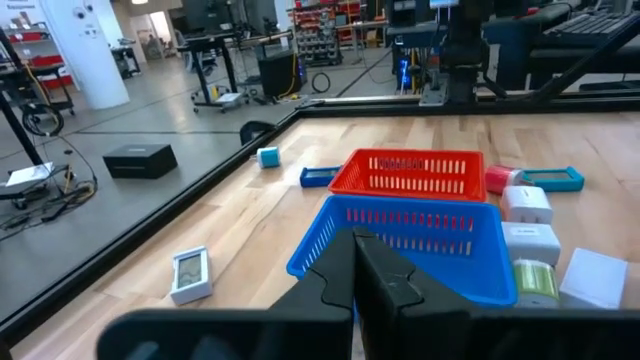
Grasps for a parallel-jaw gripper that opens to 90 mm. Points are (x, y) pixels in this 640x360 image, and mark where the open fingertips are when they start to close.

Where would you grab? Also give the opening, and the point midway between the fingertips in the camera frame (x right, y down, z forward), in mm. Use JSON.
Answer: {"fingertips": [[500, 211], [557, 211]], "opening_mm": 52, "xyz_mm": [209, 29, 327]}

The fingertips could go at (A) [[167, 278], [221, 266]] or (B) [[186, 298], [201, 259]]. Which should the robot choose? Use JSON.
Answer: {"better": "A", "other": "too_narrow"}

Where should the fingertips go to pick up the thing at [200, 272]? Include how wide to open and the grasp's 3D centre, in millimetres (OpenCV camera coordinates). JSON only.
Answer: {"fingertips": [[166, 287], [222, 268]], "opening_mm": 55, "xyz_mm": [-129, 96, 326]}

